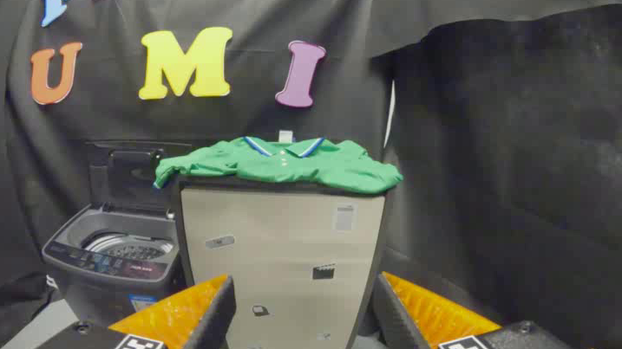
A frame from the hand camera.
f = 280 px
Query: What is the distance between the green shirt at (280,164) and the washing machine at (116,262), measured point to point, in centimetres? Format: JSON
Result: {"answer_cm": 44.0}
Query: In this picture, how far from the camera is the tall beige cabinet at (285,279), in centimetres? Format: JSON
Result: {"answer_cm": 48.4}
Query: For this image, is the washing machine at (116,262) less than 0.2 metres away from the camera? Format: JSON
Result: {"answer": false}
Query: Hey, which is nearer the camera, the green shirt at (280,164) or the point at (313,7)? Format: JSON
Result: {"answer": "green shirt at (280,164)"}
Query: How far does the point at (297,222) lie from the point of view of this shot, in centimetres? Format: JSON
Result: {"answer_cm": 45.5}
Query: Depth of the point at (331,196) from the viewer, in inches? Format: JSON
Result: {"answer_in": 17.9}
